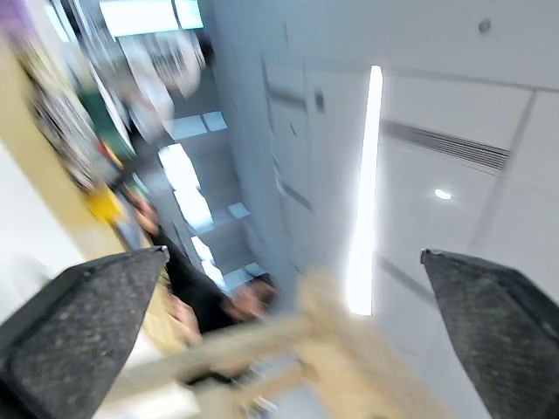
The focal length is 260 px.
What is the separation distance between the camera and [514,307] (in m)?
0.058

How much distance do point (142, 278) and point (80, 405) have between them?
1.32 inches

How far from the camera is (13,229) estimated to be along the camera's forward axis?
0.243 metres

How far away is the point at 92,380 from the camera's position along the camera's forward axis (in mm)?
61

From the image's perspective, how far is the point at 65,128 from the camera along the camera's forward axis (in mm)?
503

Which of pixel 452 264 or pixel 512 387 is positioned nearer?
pixel 512 387

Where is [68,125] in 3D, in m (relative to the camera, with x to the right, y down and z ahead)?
(-0.432, -0.206, 0.519)

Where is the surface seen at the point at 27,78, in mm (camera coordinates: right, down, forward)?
(-489, -284, 487)

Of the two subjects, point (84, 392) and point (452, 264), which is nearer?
point (84, 392)

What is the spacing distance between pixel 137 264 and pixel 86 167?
1.916 feet

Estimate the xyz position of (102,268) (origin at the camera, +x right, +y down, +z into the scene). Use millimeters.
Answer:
(-45, 9, 65)

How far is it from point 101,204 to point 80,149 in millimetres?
113

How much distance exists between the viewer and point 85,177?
0.521 meters

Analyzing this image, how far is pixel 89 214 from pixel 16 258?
1.074ft

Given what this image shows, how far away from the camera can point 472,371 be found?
0.229ft

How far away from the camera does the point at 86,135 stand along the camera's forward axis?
586 millimetres

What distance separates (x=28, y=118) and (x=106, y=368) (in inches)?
22.29

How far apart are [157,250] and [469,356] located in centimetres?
9.9

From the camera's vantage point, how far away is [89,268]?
6.3 cm

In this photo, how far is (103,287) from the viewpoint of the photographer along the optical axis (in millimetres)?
65
